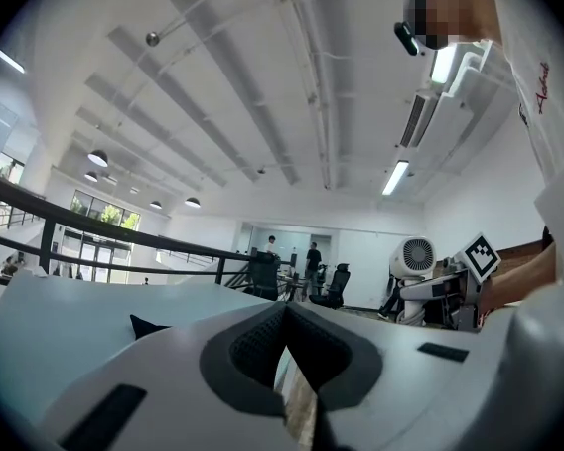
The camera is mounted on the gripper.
Estimate the distance that separates the surface at <342, 272> and the surface at <169, 182>. [feet] Just the number.
24.2
Estimate the distance that separates the surface at <332, 291> and the surface at <301, 156>. [feet] Just the number.
10.7
Estimate the distance that separates the surface at <317, 141> and the surface at <309, 177>. [feet] Just the number.
5.6
How far back from the surface at <317, 141> is the surface at <301, 156> along the optical axis (feet)? Just the number.
2.8
Of the surface at <332, 291> and the surface at <287, 180>, which one is farther from the camera?
surface at <287, 180>
Of the surface at <309, 177> and the surface at <169, 182>, which one is farther from the camera?
surface at <169, 182>
